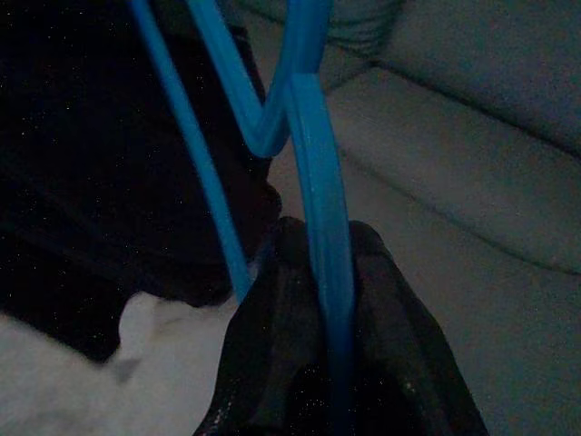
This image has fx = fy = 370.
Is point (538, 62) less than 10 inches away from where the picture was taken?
No
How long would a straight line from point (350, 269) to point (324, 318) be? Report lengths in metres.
Around 0.010 metres
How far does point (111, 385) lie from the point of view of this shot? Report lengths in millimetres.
Around 683 millimetres
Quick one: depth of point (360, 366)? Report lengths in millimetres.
Around 61 millimetres
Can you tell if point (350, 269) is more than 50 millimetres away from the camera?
Yes
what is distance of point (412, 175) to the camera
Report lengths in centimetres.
Around 50.8 centimetres
